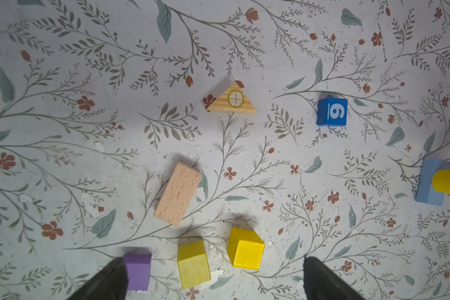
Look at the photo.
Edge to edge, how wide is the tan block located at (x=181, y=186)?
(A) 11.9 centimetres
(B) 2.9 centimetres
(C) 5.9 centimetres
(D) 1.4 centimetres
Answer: B
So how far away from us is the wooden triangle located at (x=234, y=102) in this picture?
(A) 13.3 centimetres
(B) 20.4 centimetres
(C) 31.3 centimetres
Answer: B
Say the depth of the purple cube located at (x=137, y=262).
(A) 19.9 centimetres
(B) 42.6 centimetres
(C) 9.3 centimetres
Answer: A
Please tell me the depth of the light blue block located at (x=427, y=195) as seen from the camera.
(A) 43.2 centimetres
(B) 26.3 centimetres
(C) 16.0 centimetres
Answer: B
